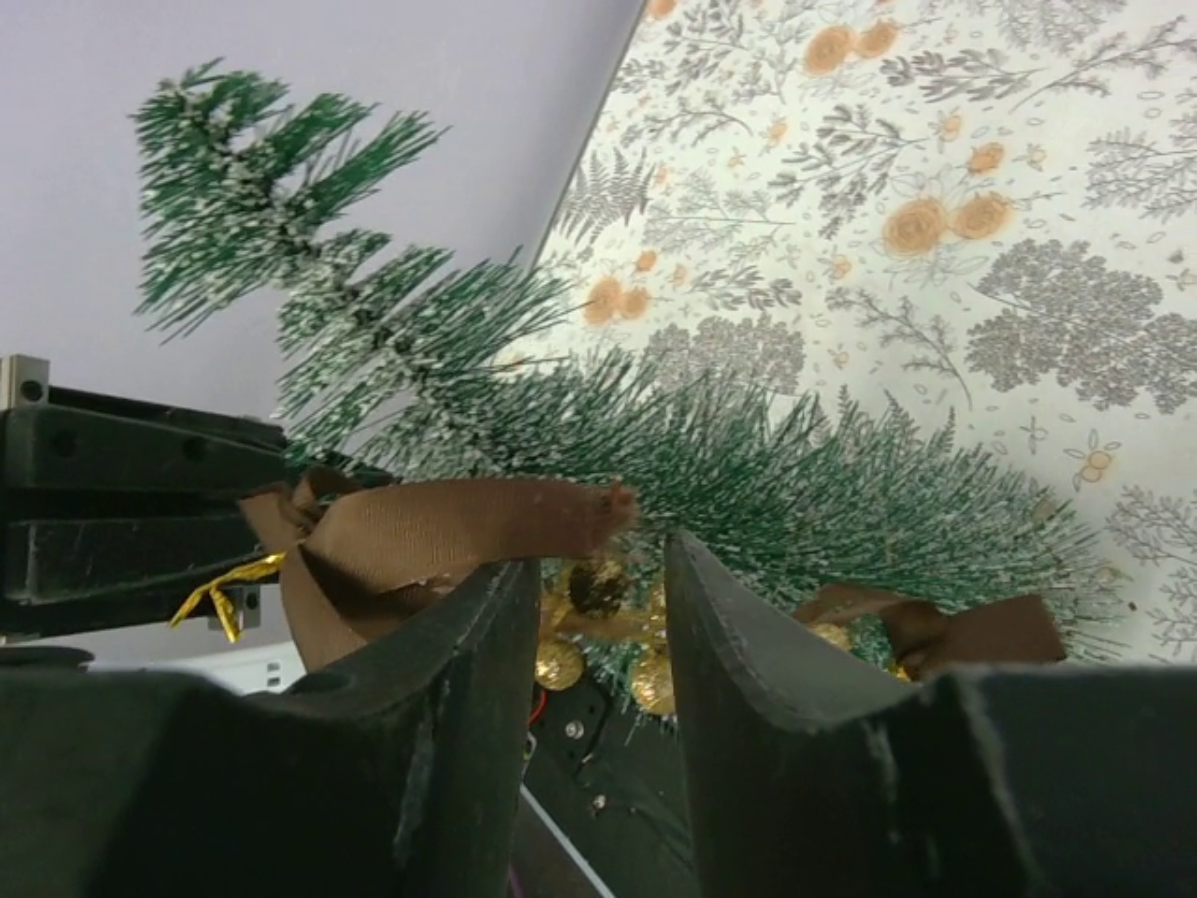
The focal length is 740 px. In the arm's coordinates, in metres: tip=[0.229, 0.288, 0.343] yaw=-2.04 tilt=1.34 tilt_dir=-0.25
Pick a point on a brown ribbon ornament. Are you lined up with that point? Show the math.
Brown ribbon ornament: at (380, 552)
Where the gripper would land if lowered vertically: (597, 552)
Offset right in the image ≈ -0.022 m
Offset up in the image ≈ -0.002 m
Image right, in the arm's axes = (cos(yaw), sin(yaw)) = (cos(-2.04), sin(-2.04)) = (-0.452, -0.892)
Image up, in the arm's axes = (-sin(yaw), cos(yaw)) = (0.892, -0.452)
Move = offset right × image right + offset up × image up = -0.022 × (-0.452, -0.892) + (-0.002) × (0.892, -0.452) = (0.008, 0.021) m
New position = tip + move = (0.229, 0.288) + (0.008, 0.021) = (0.237, 0.309) m
Length of the move = √(0.008² + 0.021²) = 0.022 m
Lined up (within 0.02 m)? 0.022 ≥ 0.02, so no
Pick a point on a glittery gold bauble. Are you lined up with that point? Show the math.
Glittery gold bauble: at (649, 683)
Where the gripper would land if lowered vertically: (597, 552)
Offset right in the image ≈ -0.021 m, ignoring height (the point only appears right of the landing spot because of the viewpoint)
Offset up in the image ≈ -0.022 m
Image right, in the arm's axes = (cos(yaw), sin(yaw)) = (cos(-2.04), sin(-2.04)) = (-0.452, -0.892)
Image up, in the arm's axes = (-sin(yaw), cos(yaw)) = (0.892, -0.452)
Move = offset right × image right + offset up × image up = -0.021 × (-0.452, -0.892) + (-0.022) × (0.892, -0.452) = (-0.010, 0.029) m
New position = tip + move = (0.229, 0.288) + (-0.010, 0.029) = (0.219, 0.317) m
Length of the move = √((-0.010)² + 0.029²) = 0.031 m
Lined up (within 0.02 m)? 0.031 ≥ 0.02, so no
